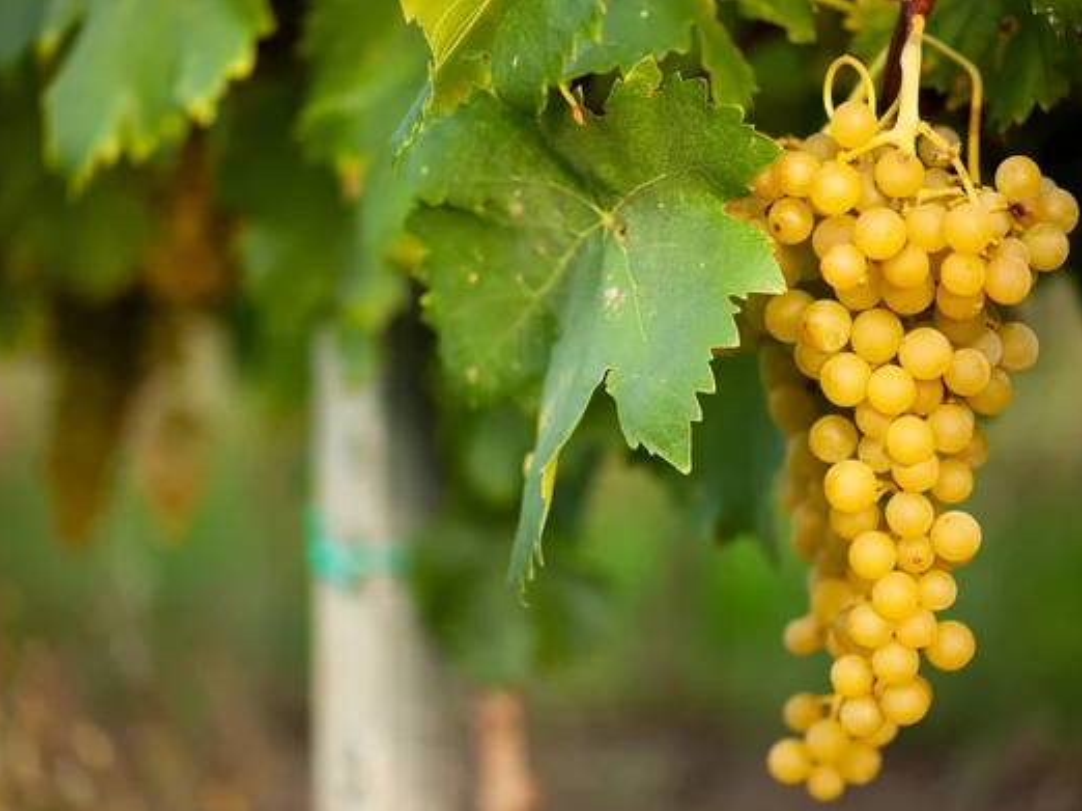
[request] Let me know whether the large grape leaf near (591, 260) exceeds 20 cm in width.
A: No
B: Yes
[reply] A: No
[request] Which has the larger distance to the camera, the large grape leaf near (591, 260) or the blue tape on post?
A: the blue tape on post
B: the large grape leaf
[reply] A: the blue tape on post
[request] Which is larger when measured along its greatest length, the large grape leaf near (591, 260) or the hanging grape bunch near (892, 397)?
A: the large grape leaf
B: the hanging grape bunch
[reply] B: the hanging grape bunch
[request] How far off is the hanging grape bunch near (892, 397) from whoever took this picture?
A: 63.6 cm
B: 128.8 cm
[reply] A: 63.6 cm
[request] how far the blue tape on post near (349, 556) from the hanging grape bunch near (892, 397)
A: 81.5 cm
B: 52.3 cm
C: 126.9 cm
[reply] A: 81.5 cm
